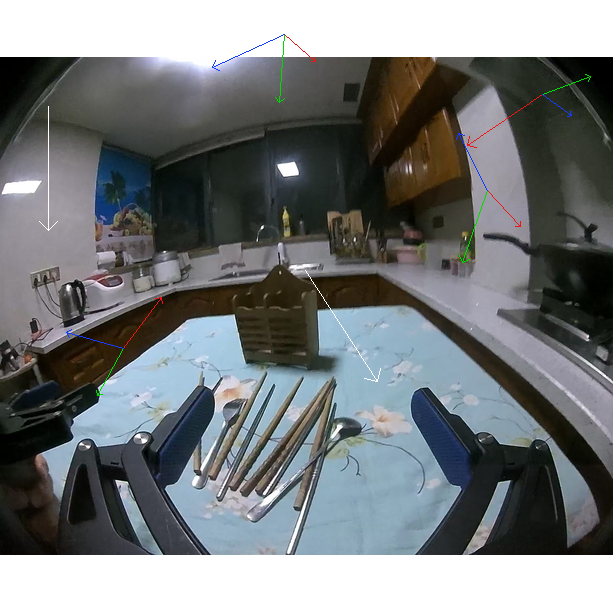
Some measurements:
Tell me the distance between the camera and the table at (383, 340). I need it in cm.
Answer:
Around 51.5 centimeters
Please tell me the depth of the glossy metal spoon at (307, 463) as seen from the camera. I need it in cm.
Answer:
Around 22.1 centimeters
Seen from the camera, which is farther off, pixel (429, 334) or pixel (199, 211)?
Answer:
Pixel (199, 211)
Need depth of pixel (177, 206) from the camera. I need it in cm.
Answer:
Around 200.9 centimeters
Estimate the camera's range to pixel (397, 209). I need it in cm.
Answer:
Around 187.6 centimeters
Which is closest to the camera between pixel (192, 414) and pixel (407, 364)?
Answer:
Pixel (192, 414)
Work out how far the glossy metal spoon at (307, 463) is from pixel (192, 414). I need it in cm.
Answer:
Around 18.7 centimeters
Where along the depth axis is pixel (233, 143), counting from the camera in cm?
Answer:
Around 177.3 centimeters
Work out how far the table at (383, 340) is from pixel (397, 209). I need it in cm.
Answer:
Around 182.3 centimeters
